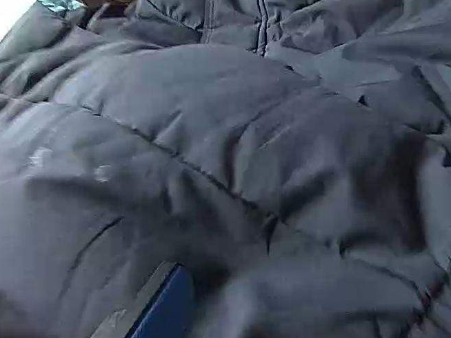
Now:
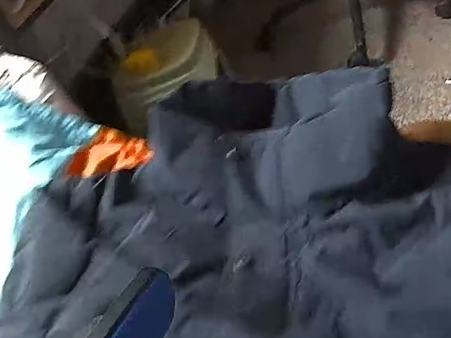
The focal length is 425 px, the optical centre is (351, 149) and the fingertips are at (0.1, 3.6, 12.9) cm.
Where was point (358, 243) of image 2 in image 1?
[326, 29]
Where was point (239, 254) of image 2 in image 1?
[213, 39]
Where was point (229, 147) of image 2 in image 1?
out of view
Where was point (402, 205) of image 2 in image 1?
out of view
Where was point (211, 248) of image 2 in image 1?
[182, 43]
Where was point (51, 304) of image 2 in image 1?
[18, 59]
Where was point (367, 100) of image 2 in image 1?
out of view
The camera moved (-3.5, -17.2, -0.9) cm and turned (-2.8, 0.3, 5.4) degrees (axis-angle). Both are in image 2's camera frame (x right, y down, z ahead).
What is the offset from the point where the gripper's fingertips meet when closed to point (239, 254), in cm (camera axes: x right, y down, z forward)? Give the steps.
Same point in image 1: (213, 39)
Lens distortion: noticeable, but triangulation still works here
Without the rotation = (213, 39) rotated by (2.8, -0.3, -5.4) degrees = (198, 30)
Disparity in y = 30 − 254 = -224 px
Pixels from centre = 30 − 149 = -119 px
Depth = (focal length × move down − pixels from centre × move ahead) ÷ disparity = (425 × (-17.2) − (-119) × (-0.9)) ÷ (-224) = (-7310 − 107.1) ÷ (-224) = -7417.1 ÷ (-224) = 33.1 cm
Right of the camera ≈ -9.2 cm
Down from the camera ≈ 8.6 cm
From the fingertips = (right, down, depth) − fingertips = (-9.2, 8.6, 33.1) − (0.1, 3.6, 12.9) = (-9.3, 5.0, 20.2) cm
Between the fingers? no
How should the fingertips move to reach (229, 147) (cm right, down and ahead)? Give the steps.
Same point in image 1: out of view, so can't triangulate
Estimated depth ≈ 35.0 cm
Right of the camera ≈ -10.4 cm
Down from the camera ≈ -0.1 cm
From the fingertips = (right, down, depth) − fingertips = (-10.4, -0.1, 35.0) − (0.1, 3.6, 12.9) = (-10.5, -3.7, 22.1) cm
Between the fingers? no
